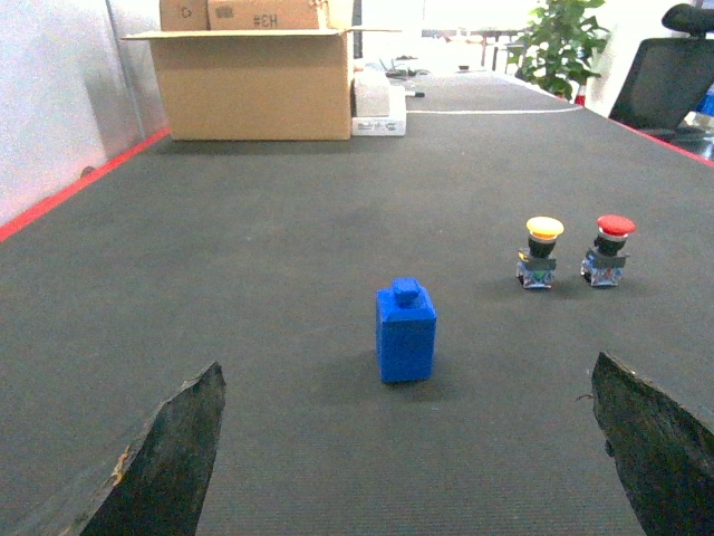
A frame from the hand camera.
Input: Can you estimate how far the surface at (x=318, y=448) is from the surface at (x=428, y=442)?
Output: They're about 8.6 cm apart.
Input: Can you estimate how far the surface at (x=350, y=507) is from the surface at (x=257, y=258)?
Output: They're about 38.3 cm apart.
Input: Can you estimate how far the surface at (x=191, y=258) is from the surface at (x=379, y=389)?
Output: They're about 35.6 cm apart.
Input: depth of the surface at (x=350, y=507)
Output: 30.9 cm or so.
